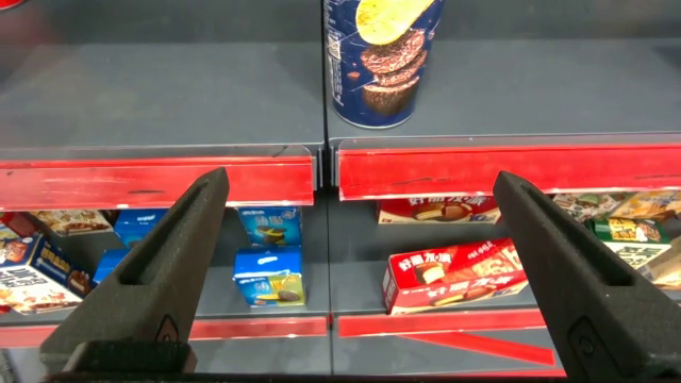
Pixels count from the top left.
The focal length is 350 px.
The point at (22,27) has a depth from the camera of 34.5 centimetres.
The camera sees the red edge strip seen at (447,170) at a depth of 26.6 centimetres.
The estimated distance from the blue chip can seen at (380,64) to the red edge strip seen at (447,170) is 9.6 centimetres.
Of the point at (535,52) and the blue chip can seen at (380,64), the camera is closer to the blue chip can seen at (380,64).
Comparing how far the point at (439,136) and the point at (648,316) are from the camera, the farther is the point at (439,136).
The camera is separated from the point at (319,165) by 26.6 centimetres.
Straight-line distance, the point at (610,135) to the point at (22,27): 53.9 centimetres.
